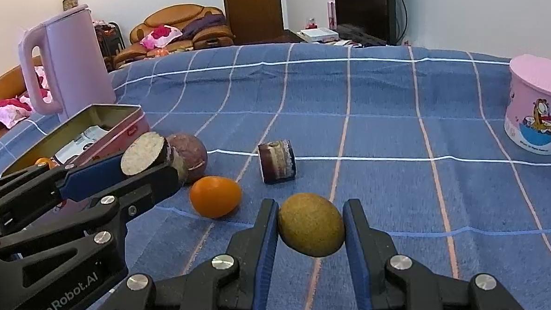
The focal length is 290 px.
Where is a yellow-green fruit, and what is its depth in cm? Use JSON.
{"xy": [311, 224], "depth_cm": 10.4}
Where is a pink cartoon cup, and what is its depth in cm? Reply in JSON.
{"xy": [543, 103], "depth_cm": 21.3}
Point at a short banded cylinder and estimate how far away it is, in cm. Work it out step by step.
Location: (277, 161)
Edge pixels: (274, 141), (281, 183)
Span in the image = √((281 - 274)² + (183 - 141)²) = 43 px
True span ≈ 3.6 cm
Distance from the camera = focal length · true span / span in the image = 290 · 3.6 / 43 = 24.3 cm
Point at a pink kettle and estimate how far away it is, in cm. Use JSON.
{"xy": [67, 58], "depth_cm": 36.1}
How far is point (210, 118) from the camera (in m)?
0.367
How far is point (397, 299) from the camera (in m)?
0.065
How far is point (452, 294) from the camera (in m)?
0.064
